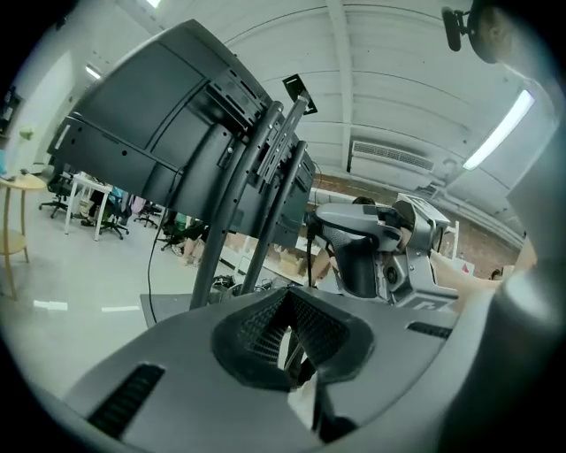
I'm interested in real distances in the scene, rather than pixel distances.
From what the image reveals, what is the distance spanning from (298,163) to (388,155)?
76.05 inches

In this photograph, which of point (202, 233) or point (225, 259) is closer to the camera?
point (202, 233)

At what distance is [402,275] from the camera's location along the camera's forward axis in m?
0.10

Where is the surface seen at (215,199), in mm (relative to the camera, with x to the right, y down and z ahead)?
(-219, -77, 394)

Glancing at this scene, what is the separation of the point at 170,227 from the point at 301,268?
2540 mm

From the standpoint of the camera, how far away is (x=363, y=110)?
130.2 centimetres

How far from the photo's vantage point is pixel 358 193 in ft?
7.57

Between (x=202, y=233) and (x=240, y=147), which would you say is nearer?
(x=240, y=147)

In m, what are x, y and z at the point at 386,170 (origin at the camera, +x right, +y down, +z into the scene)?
(1.645, -0.859, 1.770)

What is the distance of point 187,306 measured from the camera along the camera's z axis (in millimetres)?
441

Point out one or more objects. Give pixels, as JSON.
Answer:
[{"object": "thin white cable", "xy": [285, 341]}]

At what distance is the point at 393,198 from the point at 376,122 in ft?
4.47

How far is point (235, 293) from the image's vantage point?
1322 mm

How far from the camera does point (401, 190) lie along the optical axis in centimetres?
196.4

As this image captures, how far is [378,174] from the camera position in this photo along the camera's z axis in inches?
76.83

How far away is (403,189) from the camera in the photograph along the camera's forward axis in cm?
193.8

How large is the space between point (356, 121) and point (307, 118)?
2.537 ft

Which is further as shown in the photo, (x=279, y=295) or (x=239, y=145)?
(x=239, y=145)
